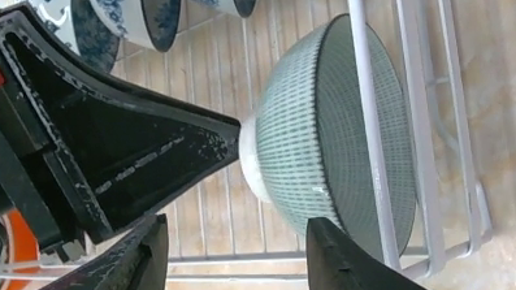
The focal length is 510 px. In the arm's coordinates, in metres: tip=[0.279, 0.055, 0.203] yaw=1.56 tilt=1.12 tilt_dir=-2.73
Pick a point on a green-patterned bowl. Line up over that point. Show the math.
Green-patterned bowl: at (307, 165)
Where the gripper would land: (454, 208)
Gap right in the image ≈ -0.002 m
Gap up in the image ≈ 0.018 m
Image right, in the arm's axes = (cos(yaw), sin(yaw)) = (cos(1.56), sin(1.56)) = (0.011, 1.000)
Image up, in the arm's axes = (-sin(yaw), cos(yaw)) = (-1.000, 0.011)
Move = gap right × image right + gap up × image up = -0.002 × (0.011, 1.000) + 0.018 × (-1.000, 0.011) = (-0.018, -0.002) m
Target = tip + move = (0.279, 0.055) + (-0.018, -0.002) = (0.261, 0.053) m
Length of the move = √((-0.018)² + (-0.002)²) = 0.018 m
Already lined up (within 0.02 m)? 0.018 < 0.02, so yes
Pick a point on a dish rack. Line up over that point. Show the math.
Dish rack: at (222, 229)
Where the gripper would land: (454, 208)
Gap right in the image ≈ -0.185 m
Gap up in the image ≈ -0.021 m
Image right, in the arm's axes = (cos(yaw), sin(yaw)) = (cos(1.56), sin(1.56)) = (0.011, 1.000)
Image up, in the arm's axes = (-sin(yaw), cos(yaw)) = (-1.000, 0.011)
Move = gap right × image right + gap up × image up = -0.185 × (0.011, 1.000) + (-0.021) × (-1.000, 0.011) = (0.019, -0.185) m
Target = tip + move = (0.279, 0.055) + (0.019, -0.185) = (0.298, -0.130) m
Length of the move = √(0.019² + (-0.185)²) = 0.186 m
Already lined up (within 0.02 m)? 0.186 ≥ 0.02, so no
